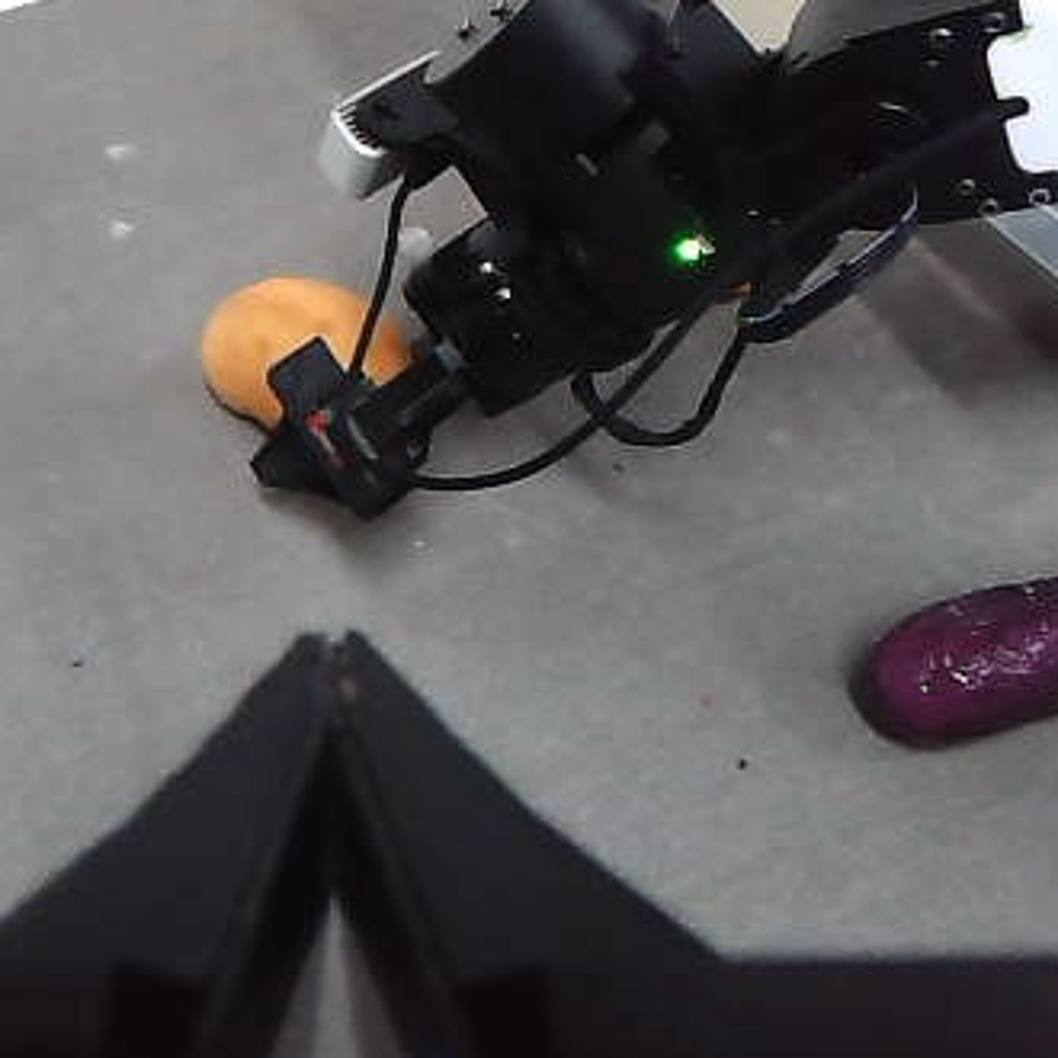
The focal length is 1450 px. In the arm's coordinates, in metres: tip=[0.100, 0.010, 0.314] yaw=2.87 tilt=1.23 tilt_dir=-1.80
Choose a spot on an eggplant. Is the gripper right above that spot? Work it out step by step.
Eggplant: pixel (992, 658)
Spot straight below the gripper: below the picture
Gap right in the picture ≈ 0.167 m
Gap up in the picture ≈ 0.205 m
Picture right, in the arm's axes = (cos(yaw), sin(yaw)) = (cos(2.87), sin(2.87)) = (-0.963, 0.268)
Picture up, in the arm's axes = (-sin(yaw), cos(yaw)) = (-0.268, -0.963)
Move = gap right × picture right + gap up × picture up = 0.167 × (-0.963, 0.268) + 0.205 × (-0.268, -0.963) = (-0.216, -0.153) m
New position = tip + move = (0.100, 0.010) + (-0.216, -0.153) = (-0.116, -0.143) m
Distance to move = √((-0.216)² + (-0.153)²) = 0.265 m
Lined up (within 0.02 m)? 0.265 ≥ 0.02, so no
